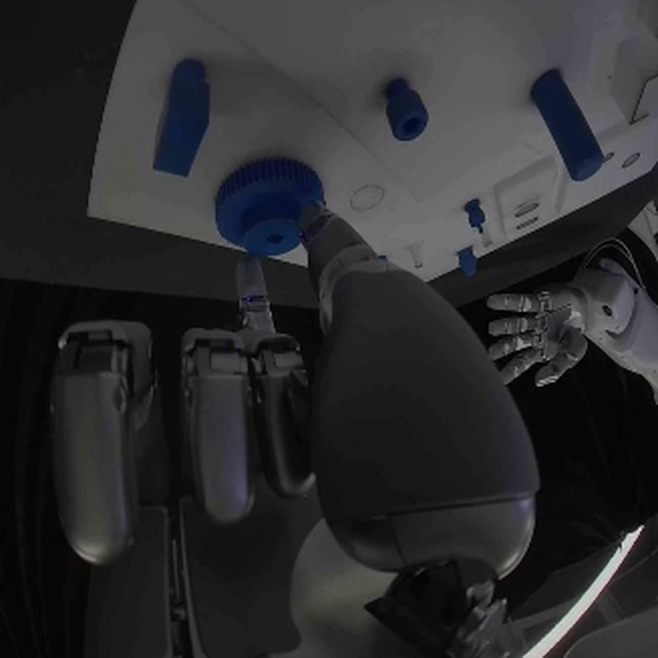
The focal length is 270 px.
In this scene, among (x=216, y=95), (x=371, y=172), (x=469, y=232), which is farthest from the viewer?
(x=469, y=232)

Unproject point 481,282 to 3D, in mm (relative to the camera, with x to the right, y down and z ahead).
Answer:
(316, -72, 502)

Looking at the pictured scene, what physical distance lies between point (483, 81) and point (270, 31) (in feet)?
0.280

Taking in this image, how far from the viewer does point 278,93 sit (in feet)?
0.296

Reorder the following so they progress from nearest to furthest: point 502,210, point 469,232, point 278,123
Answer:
1. point 278,123
2. point 502,210
3. point 469,232

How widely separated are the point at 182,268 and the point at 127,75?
0.495 ft

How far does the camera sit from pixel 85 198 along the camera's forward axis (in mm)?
105

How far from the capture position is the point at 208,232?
164 mm

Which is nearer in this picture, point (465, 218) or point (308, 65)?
point (308, 65)

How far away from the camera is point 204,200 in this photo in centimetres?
13.4

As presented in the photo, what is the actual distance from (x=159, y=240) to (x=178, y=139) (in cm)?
11.4

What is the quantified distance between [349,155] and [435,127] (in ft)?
0.155

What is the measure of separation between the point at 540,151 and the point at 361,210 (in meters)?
0.143

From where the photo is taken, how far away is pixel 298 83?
7.5 centimetres

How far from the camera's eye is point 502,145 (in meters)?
0.116

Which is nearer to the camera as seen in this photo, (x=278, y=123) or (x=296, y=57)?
(x=296, y=57)

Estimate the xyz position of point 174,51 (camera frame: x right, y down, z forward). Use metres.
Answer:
(-0.053, -0.076, 0.063)

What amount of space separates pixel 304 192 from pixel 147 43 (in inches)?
3.60

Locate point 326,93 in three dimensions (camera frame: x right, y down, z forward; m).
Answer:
(0.000, -0.066, 0.080)

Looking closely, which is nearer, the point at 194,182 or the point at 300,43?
the point at 300,43

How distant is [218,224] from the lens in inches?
5.36

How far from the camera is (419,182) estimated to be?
0.454ft

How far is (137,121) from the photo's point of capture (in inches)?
3.16
